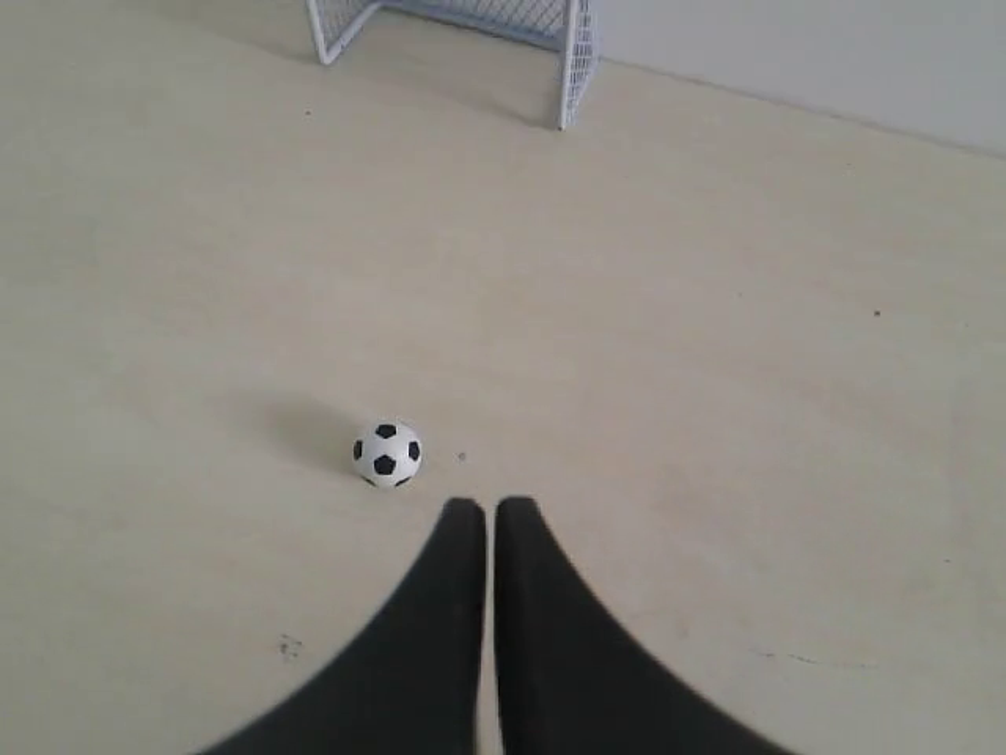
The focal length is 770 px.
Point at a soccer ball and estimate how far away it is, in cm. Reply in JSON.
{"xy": [385, 449], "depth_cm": 39.0}
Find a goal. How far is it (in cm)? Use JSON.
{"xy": [528, 27], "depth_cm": 60.9}
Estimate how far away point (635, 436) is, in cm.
43.0
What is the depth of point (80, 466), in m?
0.422
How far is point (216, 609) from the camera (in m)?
0.382
